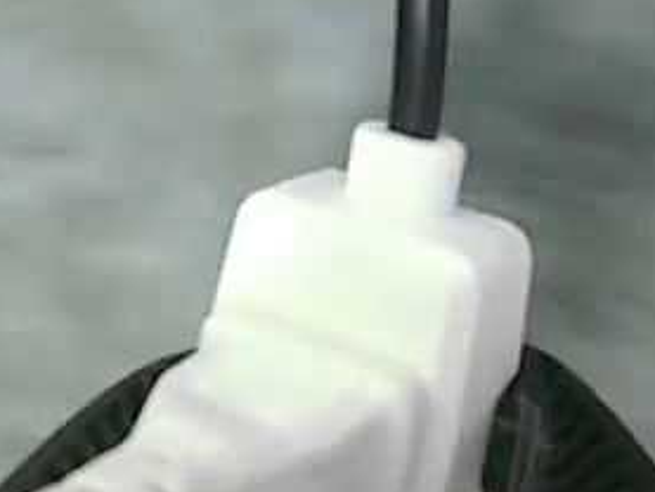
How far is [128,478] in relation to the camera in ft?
0.30

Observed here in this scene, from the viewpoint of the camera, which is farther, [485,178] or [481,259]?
[485,178]

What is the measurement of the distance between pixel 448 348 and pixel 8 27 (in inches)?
2.67

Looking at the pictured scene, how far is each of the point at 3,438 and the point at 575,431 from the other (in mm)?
84

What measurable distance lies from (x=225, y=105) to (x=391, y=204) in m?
0.03

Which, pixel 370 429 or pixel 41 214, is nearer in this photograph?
pixel 370 429

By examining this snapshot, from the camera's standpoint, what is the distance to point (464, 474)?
114mm

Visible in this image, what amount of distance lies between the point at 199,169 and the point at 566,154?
4.7 cm

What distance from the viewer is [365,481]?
0.11 metres

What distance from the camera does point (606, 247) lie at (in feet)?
0.46

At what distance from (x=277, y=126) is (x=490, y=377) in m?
0.04

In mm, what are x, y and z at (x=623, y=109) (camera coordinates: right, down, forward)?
(37, -17, 132)

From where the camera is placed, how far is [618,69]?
130 millimetres

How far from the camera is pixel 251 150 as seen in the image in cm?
13.7

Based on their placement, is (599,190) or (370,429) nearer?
(370,429)

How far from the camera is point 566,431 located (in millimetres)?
110

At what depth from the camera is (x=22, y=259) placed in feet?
0.47

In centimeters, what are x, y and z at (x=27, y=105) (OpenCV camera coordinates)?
(-3.8, -1.8, 13.6)

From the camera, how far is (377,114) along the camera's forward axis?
5.27 inches

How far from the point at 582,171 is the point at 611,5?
2.1cm

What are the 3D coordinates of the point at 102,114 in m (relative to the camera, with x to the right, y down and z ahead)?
(-0.028, -0.017, 0.136)
